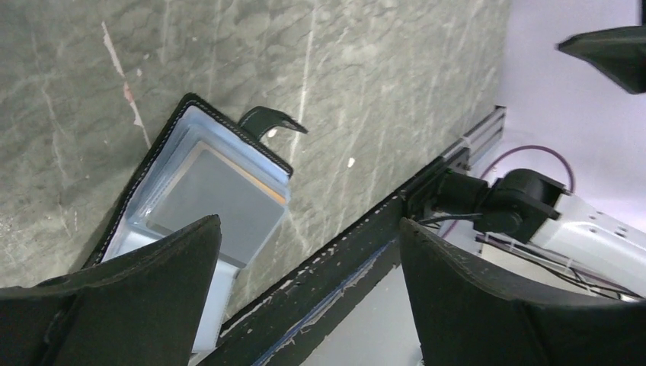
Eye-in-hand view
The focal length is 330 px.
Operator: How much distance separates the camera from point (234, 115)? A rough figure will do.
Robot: 22 cm
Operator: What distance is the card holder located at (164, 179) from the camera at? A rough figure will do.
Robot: 18 cm
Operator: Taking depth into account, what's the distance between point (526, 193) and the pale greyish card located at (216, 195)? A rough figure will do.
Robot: 37 cm
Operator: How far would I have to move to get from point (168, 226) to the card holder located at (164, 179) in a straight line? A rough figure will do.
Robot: 3 cm
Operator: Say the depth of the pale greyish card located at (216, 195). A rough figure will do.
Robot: 20 cm
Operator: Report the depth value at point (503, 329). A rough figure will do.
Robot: 6 cm
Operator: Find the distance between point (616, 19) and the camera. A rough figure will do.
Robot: 49 cm
